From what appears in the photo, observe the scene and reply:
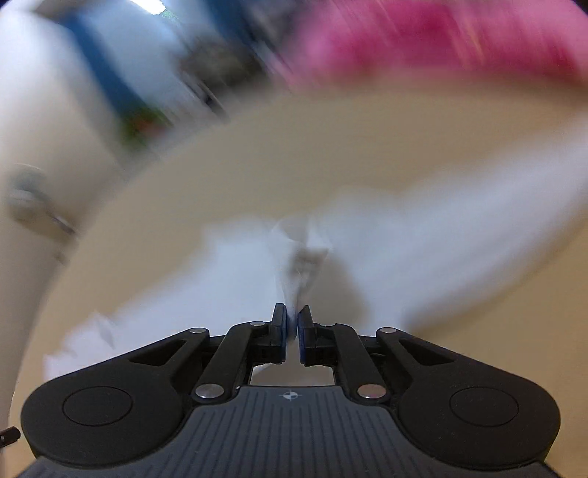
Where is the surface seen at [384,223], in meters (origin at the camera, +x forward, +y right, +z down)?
(0.259, 0.086, -0.024)

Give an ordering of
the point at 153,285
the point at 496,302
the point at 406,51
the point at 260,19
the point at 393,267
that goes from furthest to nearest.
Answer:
the point at 260,19 > the point at 406,51 > the point at 153,285 > the point at 393,267 > the point at 496,302

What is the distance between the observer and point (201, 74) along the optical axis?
1633mm

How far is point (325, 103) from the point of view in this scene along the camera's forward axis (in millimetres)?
647

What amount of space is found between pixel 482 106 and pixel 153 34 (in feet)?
8.769

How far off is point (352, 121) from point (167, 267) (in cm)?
41.8

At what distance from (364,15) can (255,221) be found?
2.588ft

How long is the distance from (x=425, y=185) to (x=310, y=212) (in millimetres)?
137

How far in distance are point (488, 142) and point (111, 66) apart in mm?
2746

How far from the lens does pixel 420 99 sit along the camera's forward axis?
1.486ft

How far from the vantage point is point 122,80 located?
1.748 meters

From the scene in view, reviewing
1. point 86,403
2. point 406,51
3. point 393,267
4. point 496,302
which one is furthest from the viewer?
point 406,51

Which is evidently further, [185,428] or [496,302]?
[496,302]

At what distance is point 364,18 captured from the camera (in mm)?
619

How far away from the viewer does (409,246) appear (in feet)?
0.746

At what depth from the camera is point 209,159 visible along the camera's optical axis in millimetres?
696

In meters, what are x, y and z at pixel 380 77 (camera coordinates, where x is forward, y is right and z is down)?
(0.659, 0.244, -0.488)

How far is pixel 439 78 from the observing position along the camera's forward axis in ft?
1.675

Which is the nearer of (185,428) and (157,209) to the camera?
(185,428)

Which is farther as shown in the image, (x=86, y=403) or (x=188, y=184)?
(x=188, y=184)

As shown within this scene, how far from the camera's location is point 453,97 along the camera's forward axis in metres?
0.411

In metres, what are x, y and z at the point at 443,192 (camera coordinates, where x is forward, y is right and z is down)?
(0.254, 0.153, -0.057)

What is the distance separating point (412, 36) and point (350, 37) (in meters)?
0.209
